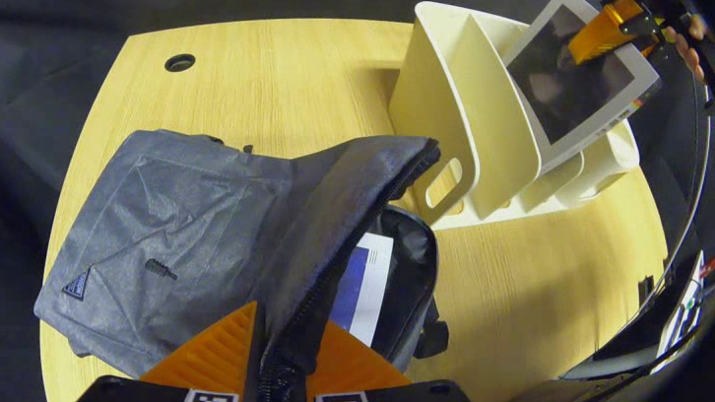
From where the picture was taken, the grey schoolbag at column 165, row 234 is about 26.8cm away.
The estimated distance from the grey schoolbag at column 165, row 234 to the wooden table at column 255, row 77 is 32.0cm.
Comparing the wooden table at column 255, row 77 with the white bookshelf at column 481, row 115, the object at greater depth is the wooden table.
From the look of it, the spot at column 258, row 333 is 11.1cm from the camera.
Taking depth into account, the spot at column 130, row 282 and the white bookshelf at column 481, row 115 are 45.0cm apart.
